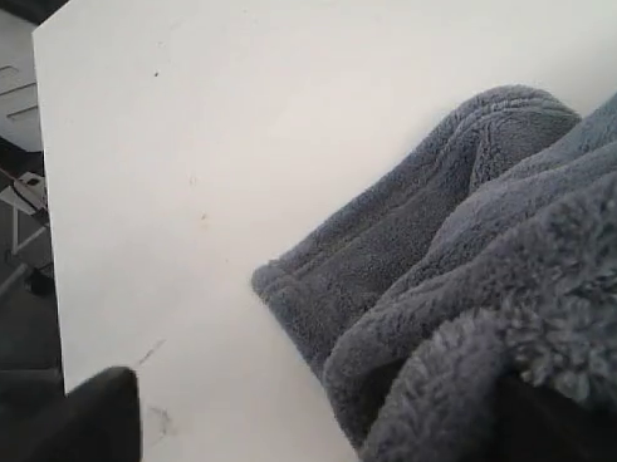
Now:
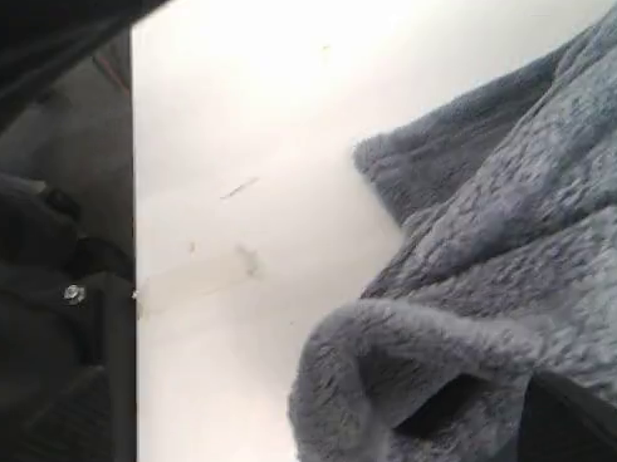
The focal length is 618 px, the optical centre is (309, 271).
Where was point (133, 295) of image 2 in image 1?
out of view
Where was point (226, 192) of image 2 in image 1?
[138, 359]
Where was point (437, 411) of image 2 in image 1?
moved
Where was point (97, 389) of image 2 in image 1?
on the gripper
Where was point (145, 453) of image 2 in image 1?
out of view
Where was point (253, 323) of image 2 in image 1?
out of view
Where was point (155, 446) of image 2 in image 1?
out of view
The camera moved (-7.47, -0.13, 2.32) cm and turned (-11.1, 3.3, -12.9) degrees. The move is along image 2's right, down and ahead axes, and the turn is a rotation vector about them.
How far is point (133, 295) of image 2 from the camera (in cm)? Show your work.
Same point in image 1: out of view, so can't triangulate
Estimated depth ≈ 32.2 cm
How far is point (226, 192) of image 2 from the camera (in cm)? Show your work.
Same point in image 1: (138, 359)
Lens distortion: small
Corrected for the turn = (138, 359) rotated by (11.1, -3.3, 12.9) degrees = (98, 195)
Parallax in x = 98 - 226 = -128 px
Pixels from centre = 98 - 309 = -211 px
Depth = (focal length · move right - pixels from centre · move ahead) / parallax = (618 · (-7.47) - (-211) · 2.32) / (-128) = (-4616.46 - (-489.52)) / (-128) = -4126.94 / (-128) = 32.2 cm
